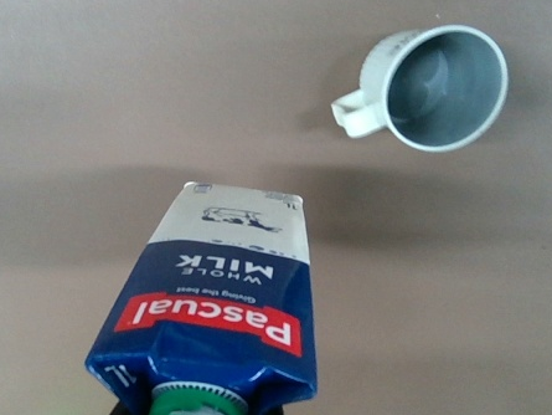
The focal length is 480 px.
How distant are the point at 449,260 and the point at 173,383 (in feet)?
1.370

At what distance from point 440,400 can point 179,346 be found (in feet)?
1.680

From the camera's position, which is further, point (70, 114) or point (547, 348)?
point (547, 348)

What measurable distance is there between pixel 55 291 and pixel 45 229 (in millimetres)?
72

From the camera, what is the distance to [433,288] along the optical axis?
0.503 meters

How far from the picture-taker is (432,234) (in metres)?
0.482

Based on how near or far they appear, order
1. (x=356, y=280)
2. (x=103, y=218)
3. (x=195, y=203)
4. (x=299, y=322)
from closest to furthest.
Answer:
(x=299, y=322)
(x=195, y=203)
(x=103, y=218)
(x=356, y=280)

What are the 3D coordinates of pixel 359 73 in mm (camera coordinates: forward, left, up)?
(430, -70, 114)

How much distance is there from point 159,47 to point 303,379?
358mm

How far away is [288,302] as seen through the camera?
0.156 meters

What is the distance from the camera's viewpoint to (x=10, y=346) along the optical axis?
51.1 cm

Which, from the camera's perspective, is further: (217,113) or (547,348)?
(547,348)

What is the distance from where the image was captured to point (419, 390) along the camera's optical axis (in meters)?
0.548

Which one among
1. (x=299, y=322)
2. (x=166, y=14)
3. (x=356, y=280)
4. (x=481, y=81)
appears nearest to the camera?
(x=299, y=322)

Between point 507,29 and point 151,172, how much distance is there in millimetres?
327

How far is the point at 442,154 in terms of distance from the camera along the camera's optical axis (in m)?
0.455

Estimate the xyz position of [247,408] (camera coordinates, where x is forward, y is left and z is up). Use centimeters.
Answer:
(12.7, 0.8, -5.5)

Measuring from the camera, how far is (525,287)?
50.6 cm

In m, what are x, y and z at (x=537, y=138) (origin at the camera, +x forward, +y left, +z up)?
(0.454, -0.232, 0.060)

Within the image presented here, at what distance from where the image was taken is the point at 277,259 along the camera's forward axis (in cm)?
18.5

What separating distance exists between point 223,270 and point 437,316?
403mm

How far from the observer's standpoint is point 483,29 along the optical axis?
0.422 meters

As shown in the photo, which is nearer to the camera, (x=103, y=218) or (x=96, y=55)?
(x=96, y=55)
